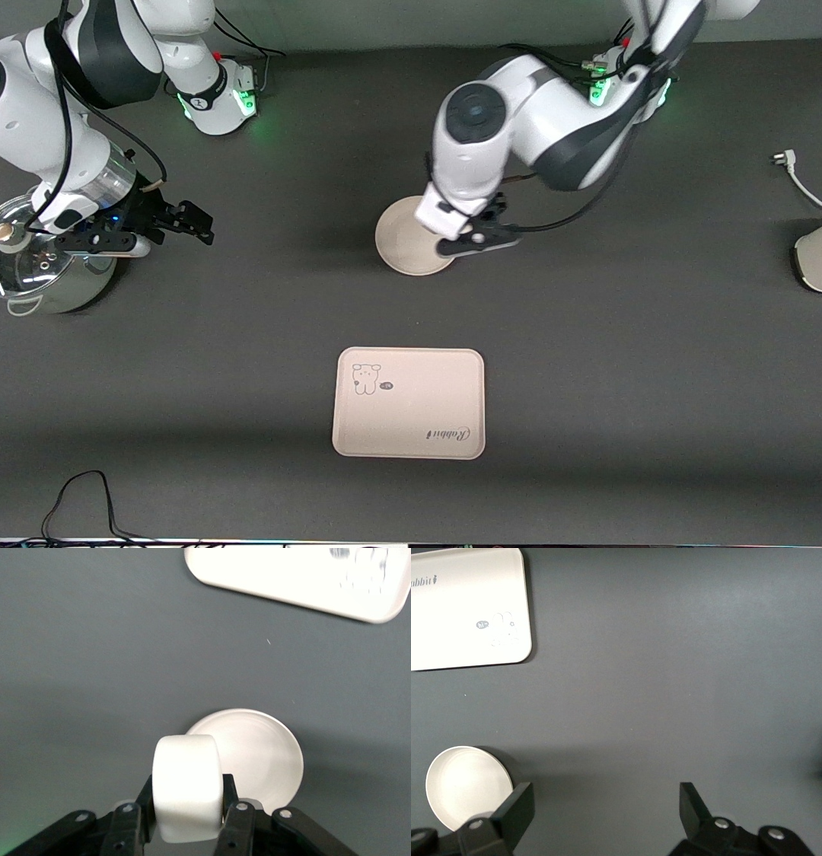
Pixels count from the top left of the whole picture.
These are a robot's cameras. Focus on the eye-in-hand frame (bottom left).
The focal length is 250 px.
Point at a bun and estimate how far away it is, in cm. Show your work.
Location: (187, 794)
Edge pixels: (185, 734), (190, 842)
Span in the image = √((190 - 185)² + (842 - 734)²) = 108 px
True span ≈ 5.7 cm
Depth = focal length × true span / span in the image = 250 × 5.7 / 108 = 13.2 cm
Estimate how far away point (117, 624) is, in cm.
36.5
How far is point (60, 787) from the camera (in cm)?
42.9
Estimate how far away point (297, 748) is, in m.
0.389
